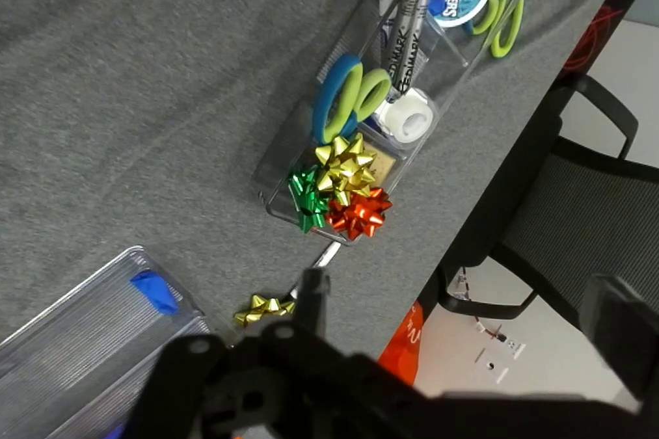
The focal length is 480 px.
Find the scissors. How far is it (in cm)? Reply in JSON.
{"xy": [362, 88], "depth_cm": 38.7}
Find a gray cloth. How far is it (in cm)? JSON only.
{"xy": [127, 96], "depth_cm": 35.8}
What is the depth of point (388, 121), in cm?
45.2
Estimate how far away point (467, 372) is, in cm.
201.2
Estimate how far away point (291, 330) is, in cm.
11.5
